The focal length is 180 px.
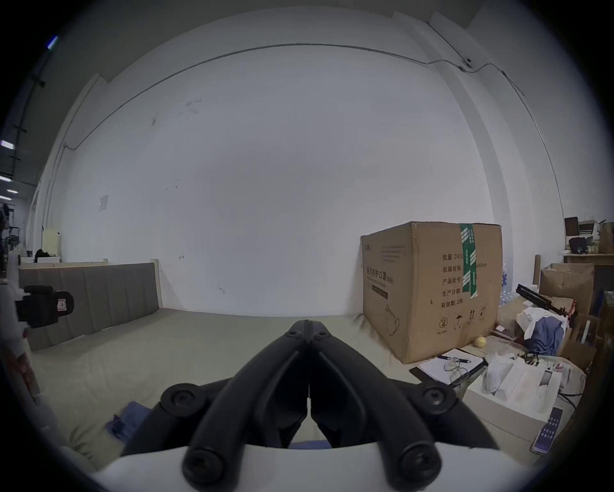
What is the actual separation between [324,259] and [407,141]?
1.160 metres

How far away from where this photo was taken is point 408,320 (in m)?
0.523

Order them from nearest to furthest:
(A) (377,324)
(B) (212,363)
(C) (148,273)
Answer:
(B) (212,363) → (A) (377,324) → (C) (148,273)

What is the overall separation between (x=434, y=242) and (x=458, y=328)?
36.2 centimetres

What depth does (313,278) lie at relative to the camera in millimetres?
1125

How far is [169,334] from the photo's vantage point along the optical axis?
2.239ft

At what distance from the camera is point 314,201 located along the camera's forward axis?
1140 mm

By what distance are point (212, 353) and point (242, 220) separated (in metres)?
0.816

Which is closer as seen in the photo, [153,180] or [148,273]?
[148,273]

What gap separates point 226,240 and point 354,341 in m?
0.974

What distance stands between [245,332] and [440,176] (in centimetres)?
176.5

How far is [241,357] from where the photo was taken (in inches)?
23.41

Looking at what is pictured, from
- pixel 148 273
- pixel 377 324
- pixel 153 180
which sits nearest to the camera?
pixel 377 324

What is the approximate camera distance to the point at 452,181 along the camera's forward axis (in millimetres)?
1152

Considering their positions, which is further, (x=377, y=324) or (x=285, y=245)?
(x=285, y=245)

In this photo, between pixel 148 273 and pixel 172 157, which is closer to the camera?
pixel 148 273

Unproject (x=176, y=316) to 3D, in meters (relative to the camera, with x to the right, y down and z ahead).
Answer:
(-0.877, 0.471, 0.965)

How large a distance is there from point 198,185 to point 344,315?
1.371m

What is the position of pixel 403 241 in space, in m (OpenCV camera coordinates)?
(0.337, -0.019, 0.578)

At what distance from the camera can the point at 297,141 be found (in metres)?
1.155

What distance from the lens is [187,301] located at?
111.7cm

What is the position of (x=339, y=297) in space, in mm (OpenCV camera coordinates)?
(212, 323, 1120)

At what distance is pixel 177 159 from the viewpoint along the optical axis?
3.792 ft
